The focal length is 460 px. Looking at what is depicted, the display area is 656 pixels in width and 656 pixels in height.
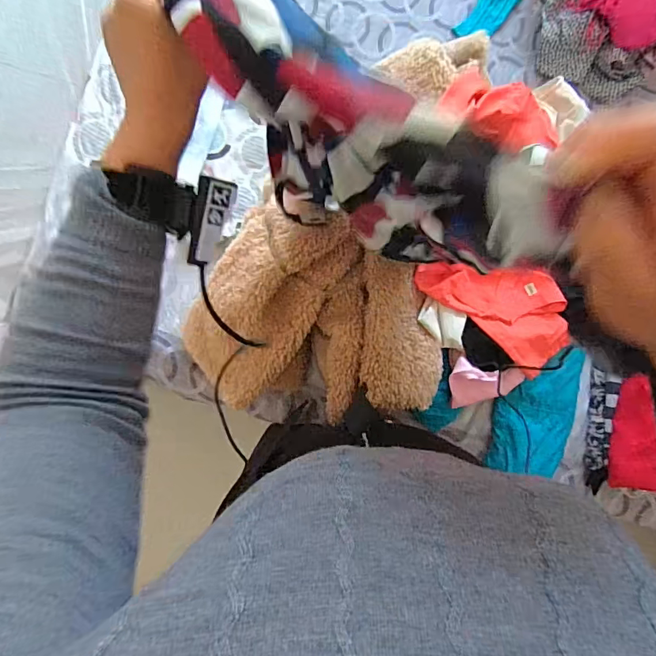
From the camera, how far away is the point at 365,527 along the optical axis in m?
0.21

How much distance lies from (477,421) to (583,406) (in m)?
0.20

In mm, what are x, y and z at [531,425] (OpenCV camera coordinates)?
(383, 181, 825)

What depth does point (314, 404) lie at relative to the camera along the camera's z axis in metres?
0.87

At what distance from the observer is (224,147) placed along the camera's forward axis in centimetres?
90.5

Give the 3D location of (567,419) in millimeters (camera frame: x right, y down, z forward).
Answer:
(457, 173, 833)

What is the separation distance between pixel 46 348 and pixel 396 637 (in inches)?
10.21

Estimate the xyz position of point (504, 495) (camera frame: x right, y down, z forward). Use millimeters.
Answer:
(91, 85, 230)

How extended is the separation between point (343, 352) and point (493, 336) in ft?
0.91

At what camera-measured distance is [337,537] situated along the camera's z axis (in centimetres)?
20.4

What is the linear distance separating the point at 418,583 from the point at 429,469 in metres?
0.07

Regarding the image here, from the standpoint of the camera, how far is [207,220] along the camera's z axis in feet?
1.18

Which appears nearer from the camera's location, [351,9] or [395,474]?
[395,474]

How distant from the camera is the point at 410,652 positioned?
0.17 m

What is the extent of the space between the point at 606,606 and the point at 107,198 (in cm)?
35.3

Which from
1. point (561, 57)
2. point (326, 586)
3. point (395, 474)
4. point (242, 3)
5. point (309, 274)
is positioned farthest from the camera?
point (561, 57)

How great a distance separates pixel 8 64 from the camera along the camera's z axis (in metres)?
1.72

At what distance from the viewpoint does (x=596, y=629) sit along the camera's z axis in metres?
0.18

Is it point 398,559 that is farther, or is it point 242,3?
point 242,3

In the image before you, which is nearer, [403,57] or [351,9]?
[403,57]

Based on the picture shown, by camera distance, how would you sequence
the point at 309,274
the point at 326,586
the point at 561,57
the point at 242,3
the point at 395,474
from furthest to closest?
the point at 561,57
the point at 309,274
the point at 242,3
the point at 395,474
the point at 326,586

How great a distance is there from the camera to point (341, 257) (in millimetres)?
757
